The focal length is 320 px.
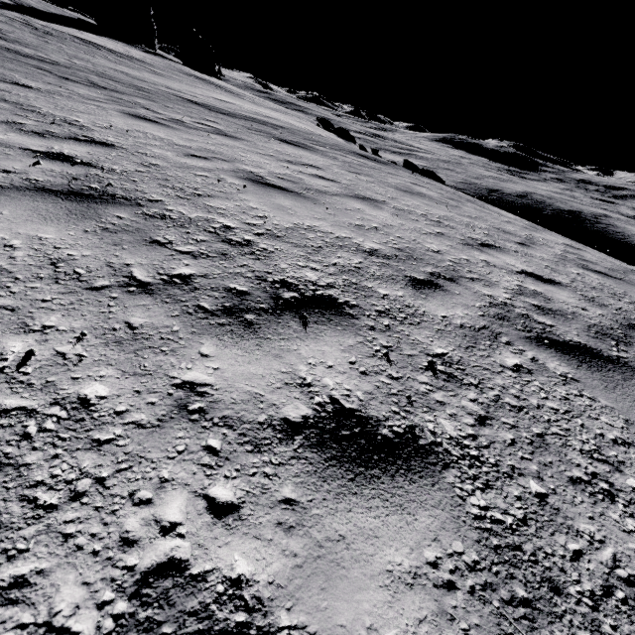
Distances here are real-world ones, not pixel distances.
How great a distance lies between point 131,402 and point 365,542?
0.99m

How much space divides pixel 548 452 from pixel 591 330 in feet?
7.30

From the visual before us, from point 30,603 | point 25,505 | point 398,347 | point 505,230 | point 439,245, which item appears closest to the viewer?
point 30,603

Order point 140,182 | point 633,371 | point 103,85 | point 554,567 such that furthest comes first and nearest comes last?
point 103,85, point 140,182, point 633,371, point 554,567

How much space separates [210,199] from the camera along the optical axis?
135 inches

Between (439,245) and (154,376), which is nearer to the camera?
(154,376)

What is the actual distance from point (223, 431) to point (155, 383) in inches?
14.6

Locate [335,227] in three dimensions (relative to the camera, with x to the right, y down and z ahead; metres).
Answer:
(0.22, -1.06, 3.74)

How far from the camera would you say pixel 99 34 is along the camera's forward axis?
35.8 m

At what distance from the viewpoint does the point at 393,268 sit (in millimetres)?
3123

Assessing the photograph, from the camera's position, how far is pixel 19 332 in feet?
4.49

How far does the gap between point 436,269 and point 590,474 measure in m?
2.28

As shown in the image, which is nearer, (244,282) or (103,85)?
(244,282)

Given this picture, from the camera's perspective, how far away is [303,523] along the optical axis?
3.39 ft

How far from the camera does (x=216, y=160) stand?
5094mm

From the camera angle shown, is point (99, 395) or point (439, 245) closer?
point (99, 395)

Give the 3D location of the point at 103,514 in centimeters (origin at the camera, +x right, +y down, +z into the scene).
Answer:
(-62, 57, 92)

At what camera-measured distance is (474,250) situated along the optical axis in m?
4.54

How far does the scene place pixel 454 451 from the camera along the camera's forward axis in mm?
1435

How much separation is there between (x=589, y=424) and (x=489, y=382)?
1.93ft

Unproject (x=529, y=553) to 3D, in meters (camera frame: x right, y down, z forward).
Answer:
(0.76, 0.85, 1.14)

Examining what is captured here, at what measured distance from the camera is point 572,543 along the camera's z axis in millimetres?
1215

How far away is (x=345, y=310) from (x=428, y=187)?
8.90m
